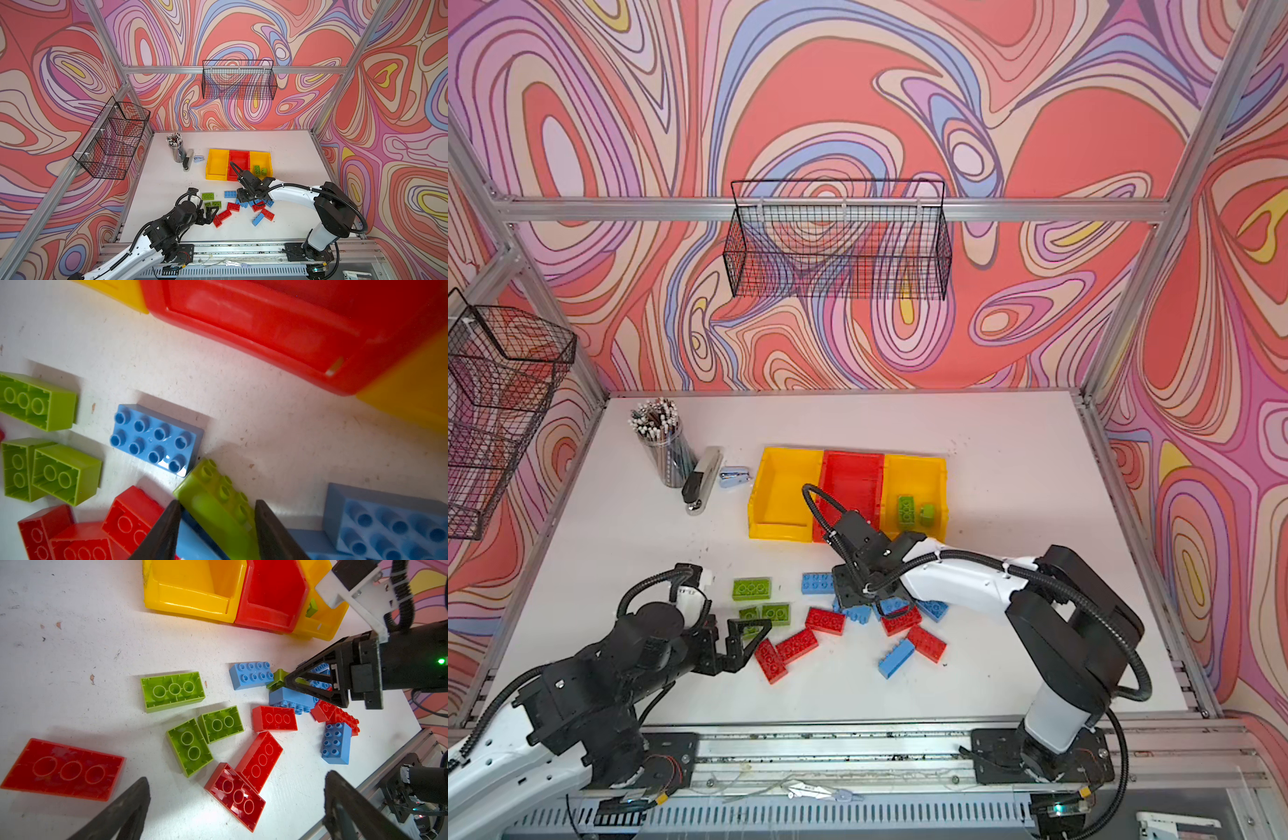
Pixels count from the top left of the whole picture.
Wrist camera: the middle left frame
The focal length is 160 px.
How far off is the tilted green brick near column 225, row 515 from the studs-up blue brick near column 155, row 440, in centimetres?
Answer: 6.6 centimeters
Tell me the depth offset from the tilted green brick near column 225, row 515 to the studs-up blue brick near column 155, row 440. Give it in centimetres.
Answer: 2.0 centimeters
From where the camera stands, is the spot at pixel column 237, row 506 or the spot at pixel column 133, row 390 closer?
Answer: the spot at pixel column 237, row 506
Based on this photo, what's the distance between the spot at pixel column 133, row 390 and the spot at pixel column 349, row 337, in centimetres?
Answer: 14.2 centimeters
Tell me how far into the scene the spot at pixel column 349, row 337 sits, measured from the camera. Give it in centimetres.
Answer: 6.3 centimeters
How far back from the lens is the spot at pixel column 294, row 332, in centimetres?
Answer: 7.0 centimeters
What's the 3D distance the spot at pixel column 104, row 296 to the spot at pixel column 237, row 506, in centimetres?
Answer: 18.6 centimeters
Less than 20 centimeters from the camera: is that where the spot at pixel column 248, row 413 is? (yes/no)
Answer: yes
